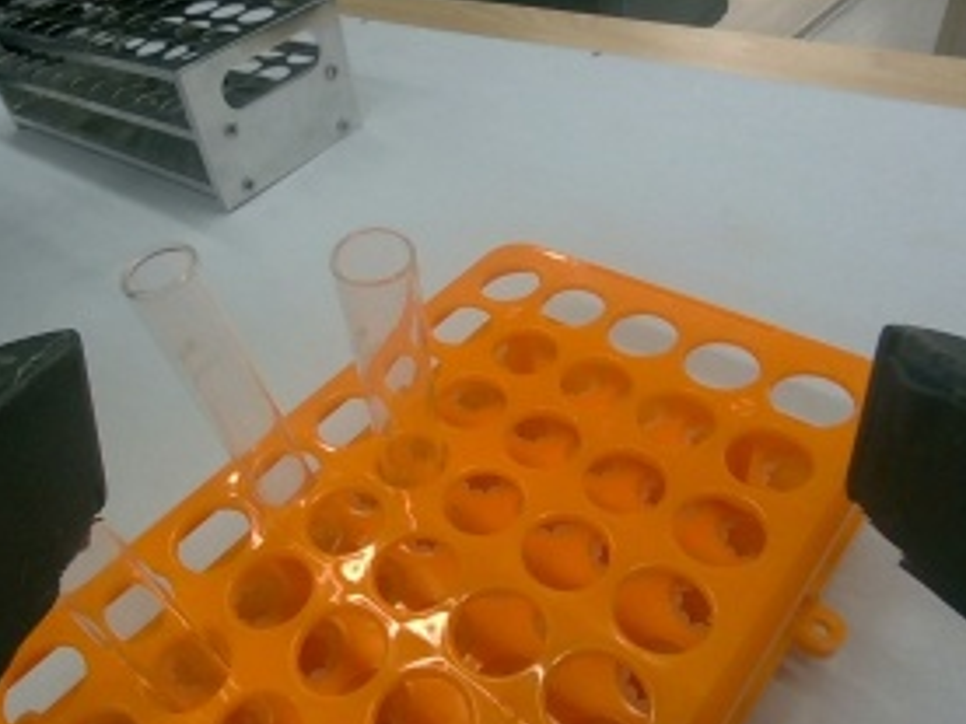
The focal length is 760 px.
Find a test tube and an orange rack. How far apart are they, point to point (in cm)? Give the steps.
Test tube: at (180, 313), depth ≈ 14.1 cm
Orange rack: at (526, 617), depth ≈ 15.3 cm
Gap across the image ≈ 8.9 cm
Depth gap = 15.3 − 14.1 = 1.2 cm
Distance = √(gap across the image² + depth gap²) = √(8.9² + 1.2²) = 9.0 cm
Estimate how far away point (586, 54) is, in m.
0.459
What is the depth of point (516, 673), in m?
0.147
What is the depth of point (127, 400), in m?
0.293
